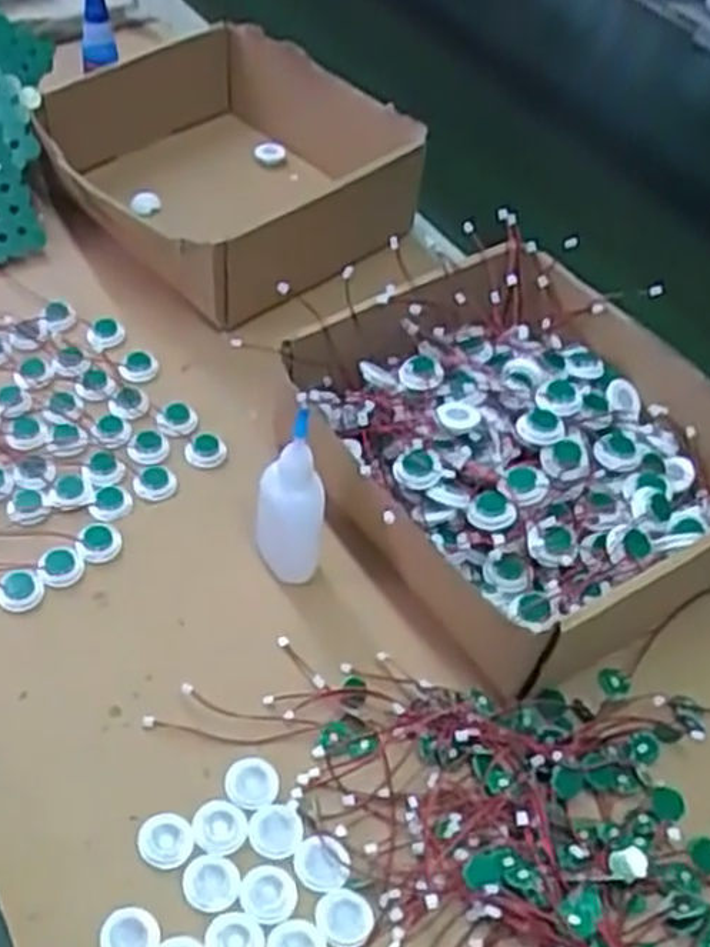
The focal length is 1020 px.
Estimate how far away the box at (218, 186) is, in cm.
68.9
